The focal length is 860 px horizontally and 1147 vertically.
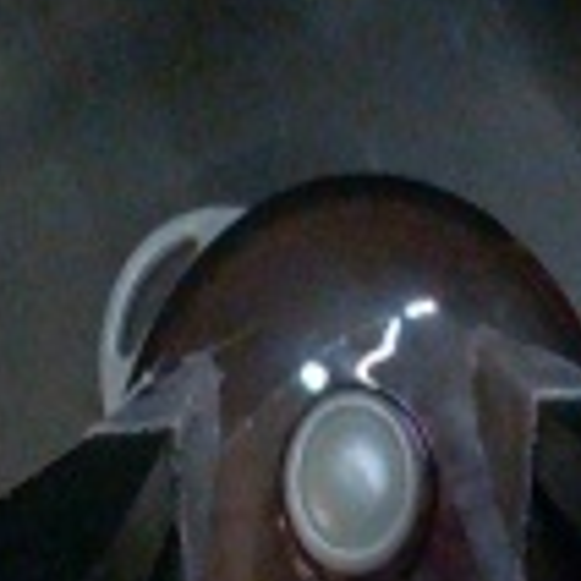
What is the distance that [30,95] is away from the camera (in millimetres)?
293

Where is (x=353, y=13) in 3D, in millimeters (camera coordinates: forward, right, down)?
(284, 21, -69)

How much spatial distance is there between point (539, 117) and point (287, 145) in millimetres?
79

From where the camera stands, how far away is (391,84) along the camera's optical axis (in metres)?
0.28

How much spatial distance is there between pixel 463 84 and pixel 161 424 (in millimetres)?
184

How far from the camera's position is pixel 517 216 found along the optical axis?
25.9 centimetres

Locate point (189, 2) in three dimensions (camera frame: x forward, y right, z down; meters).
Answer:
(0.293, -0.034, -0.074)

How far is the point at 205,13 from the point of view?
0.29 meters

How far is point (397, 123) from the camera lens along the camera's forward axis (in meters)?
0.27

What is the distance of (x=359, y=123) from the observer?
27.4 cm

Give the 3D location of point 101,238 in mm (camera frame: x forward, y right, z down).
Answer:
(276, -60, -13)

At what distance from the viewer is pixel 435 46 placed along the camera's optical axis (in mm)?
277

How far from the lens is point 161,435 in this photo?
11.3 centimetres

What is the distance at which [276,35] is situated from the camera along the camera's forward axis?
286mm
